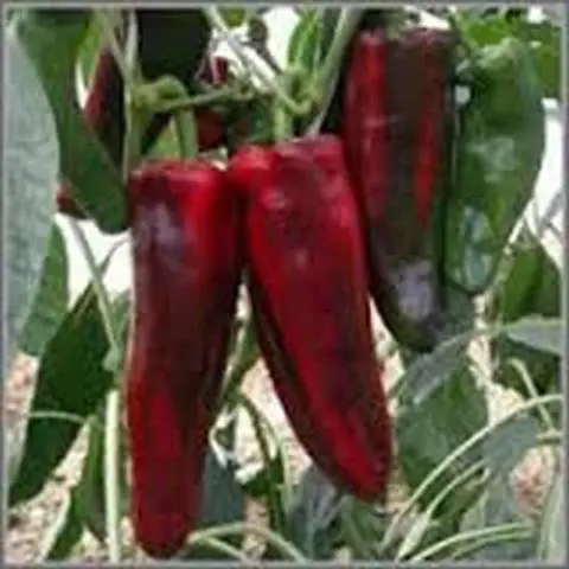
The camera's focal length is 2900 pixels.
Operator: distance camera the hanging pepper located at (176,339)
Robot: 107.2 cm
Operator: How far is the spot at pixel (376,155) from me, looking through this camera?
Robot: 110.5 cm
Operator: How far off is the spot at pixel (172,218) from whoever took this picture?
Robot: 106.5 cm
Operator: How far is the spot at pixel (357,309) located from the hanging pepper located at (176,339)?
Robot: 6.8 cm
